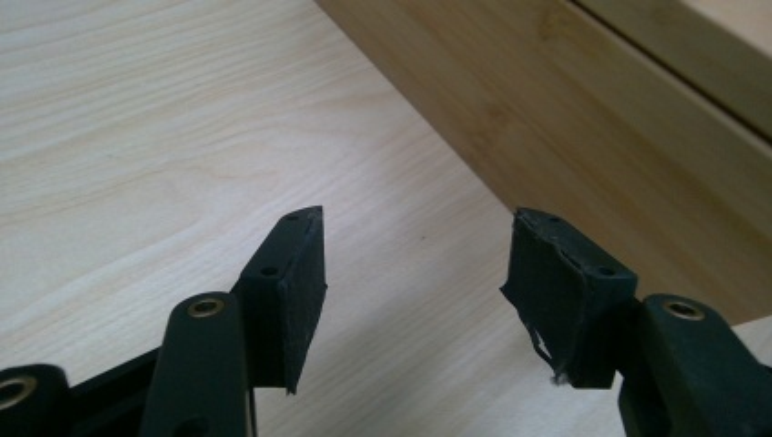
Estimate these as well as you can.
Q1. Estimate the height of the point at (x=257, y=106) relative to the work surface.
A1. 0.0 cm.

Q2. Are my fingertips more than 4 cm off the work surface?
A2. No.

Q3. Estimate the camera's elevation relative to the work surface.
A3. 12.8 cm.

